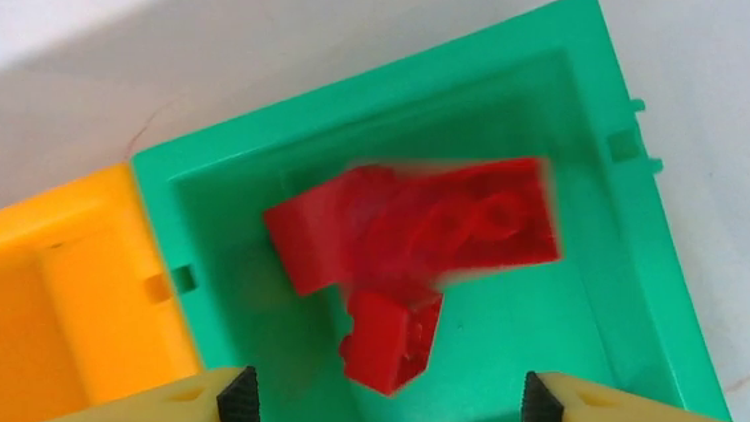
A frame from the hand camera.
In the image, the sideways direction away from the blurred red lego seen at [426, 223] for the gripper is left.
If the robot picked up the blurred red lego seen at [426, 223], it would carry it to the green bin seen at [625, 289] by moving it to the right in the frame.
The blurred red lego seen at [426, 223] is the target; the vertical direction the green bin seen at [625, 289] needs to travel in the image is up.
